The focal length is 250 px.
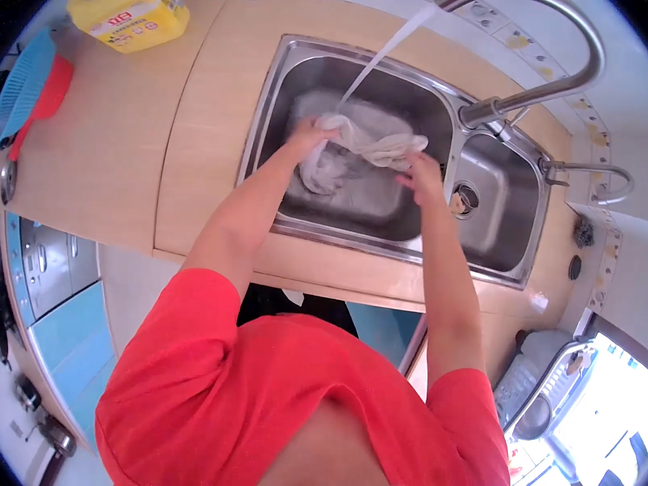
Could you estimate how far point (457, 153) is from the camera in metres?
0.424

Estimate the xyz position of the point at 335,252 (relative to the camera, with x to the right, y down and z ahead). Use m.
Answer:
(0.019, 0.017, 0.434)

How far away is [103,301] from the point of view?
112.1 centimetres

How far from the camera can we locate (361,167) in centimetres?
57.1

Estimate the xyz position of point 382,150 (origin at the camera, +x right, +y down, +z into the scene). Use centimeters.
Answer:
(12.7, -20.5, 50.9)

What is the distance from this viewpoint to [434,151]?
542 mm

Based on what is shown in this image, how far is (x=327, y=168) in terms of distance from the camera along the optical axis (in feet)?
1.782

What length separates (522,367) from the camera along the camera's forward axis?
1.400ft

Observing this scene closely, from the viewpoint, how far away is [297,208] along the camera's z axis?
57.0cm

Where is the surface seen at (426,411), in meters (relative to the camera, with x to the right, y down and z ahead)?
(0.108, 0.175, 0.199)

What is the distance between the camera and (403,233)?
0.583 m

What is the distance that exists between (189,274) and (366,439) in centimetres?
22.1

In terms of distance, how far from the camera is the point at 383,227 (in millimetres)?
584
